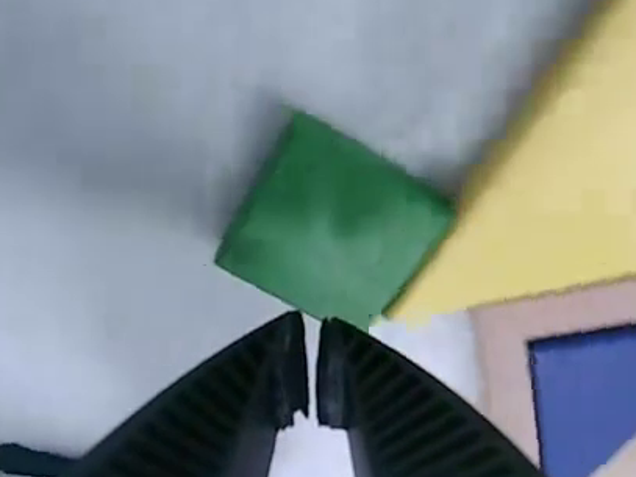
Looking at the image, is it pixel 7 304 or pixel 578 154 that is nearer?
pixel 578 154

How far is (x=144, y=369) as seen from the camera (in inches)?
6.29

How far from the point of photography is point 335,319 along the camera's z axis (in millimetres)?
129

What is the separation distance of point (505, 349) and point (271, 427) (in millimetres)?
54

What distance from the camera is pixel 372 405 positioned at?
0.345 feet

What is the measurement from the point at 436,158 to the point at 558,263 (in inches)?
1.23

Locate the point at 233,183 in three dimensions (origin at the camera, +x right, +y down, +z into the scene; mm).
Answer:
(-16, -11, 138)

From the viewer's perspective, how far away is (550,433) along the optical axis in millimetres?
151

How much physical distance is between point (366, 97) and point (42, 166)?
2.53 inches

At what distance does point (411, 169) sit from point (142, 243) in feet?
0.186

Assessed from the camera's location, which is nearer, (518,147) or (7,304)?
(518,147)

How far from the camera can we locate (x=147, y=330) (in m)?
0.155

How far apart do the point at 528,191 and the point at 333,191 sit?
3.7 cm

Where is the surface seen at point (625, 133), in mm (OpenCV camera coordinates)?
(56, -19, 126)

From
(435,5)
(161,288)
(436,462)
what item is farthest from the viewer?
(161,288)

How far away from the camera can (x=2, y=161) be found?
14.0cm

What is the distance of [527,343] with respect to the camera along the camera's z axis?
142 mm

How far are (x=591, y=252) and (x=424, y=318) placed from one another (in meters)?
0.035

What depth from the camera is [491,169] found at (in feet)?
0.422

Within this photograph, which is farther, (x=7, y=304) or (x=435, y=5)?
(x=7, y=304)

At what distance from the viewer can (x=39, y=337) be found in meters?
0.159

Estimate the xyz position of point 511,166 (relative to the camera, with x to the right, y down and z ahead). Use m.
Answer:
(0.035, -0.013, 0.127)

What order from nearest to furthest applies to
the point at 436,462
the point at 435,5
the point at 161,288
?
the point at 436,462 < the point at 435,5 < the point at 161,288
